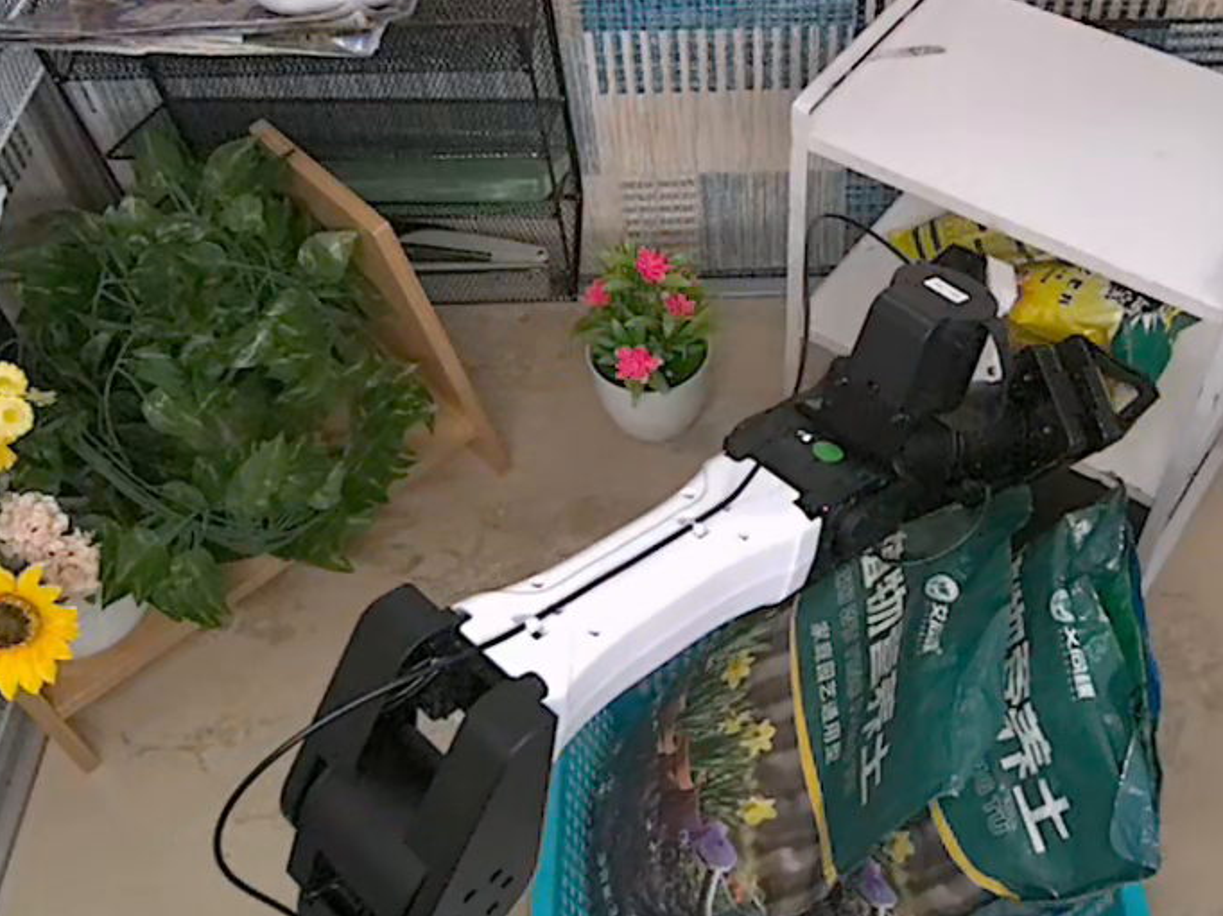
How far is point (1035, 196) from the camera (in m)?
0.801
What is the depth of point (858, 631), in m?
0.794
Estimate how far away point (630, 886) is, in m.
0.798
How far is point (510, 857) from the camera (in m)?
0.535
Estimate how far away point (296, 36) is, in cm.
81.6
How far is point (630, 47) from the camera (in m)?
1.085
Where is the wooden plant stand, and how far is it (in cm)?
(456, 407), 102.5 cm
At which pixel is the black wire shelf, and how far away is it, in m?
(388, 43), 0.851 m
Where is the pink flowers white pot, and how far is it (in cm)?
(648, 336), 100.8 cm
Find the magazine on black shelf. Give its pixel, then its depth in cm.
(190, 11), 90.6 cm
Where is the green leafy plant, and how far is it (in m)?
(207, 371), 0.862 m
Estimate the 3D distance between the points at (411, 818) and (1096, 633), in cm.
36.1
